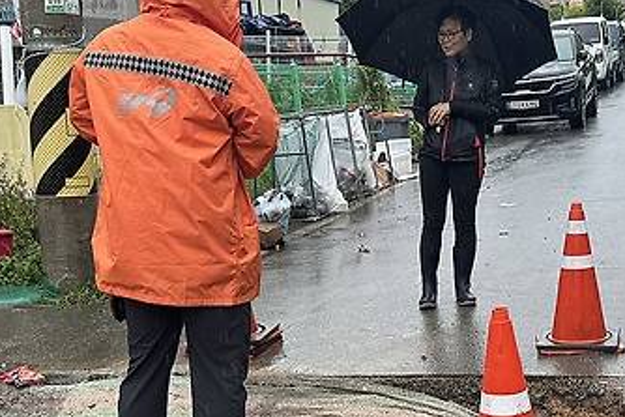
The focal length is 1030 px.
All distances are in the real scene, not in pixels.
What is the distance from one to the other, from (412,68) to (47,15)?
101 inches

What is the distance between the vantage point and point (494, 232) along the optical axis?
9.24 metres

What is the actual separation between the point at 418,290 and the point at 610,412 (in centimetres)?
279

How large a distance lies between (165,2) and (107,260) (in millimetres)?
944

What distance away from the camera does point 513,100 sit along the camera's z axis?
60.5 feet

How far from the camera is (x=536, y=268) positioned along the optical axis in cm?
764

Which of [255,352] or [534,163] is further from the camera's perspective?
[534,163]

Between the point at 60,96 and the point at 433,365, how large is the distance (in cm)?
345

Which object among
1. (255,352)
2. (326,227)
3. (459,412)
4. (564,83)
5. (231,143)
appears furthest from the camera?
(564,83)

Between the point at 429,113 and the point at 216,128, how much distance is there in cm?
302

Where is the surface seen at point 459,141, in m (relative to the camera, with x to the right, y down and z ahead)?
(0.91, -0.42, 6.37)

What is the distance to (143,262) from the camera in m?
3.60

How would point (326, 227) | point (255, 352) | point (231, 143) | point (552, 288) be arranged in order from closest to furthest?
point (231, 143), point (255, 352), point (552, 288), point (326, 227)

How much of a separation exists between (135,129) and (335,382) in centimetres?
210

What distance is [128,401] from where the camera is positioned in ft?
12.4

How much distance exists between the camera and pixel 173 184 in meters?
3.55

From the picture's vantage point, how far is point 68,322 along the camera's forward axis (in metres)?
6.81

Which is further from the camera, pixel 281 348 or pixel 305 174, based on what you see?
pixel 305 174

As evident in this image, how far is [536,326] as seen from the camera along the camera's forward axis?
6.03 m

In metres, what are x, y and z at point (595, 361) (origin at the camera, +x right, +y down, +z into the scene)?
(1.44, 0.78, 5.20)

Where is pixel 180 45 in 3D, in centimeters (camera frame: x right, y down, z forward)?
(-46, -57, 361)

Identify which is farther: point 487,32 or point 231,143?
point 487,32

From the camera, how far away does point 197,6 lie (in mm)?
3712
